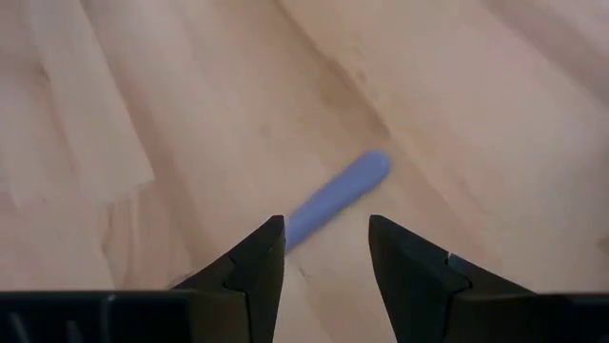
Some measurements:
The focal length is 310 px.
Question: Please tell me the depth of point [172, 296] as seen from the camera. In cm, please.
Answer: 3 centimetres.

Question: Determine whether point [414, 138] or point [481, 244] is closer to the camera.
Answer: Point [481, 244].

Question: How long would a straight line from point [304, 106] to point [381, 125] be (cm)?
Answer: 5 centimetres.

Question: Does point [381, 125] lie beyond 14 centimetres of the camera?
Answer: Yes.

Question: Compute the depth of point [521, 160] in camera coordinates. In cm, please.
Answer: 17 centimetres.

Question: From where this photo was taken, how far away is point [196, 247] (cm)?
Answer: 18 centimetres.

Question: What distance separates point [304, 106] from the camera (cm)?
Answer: 20 centimetres.

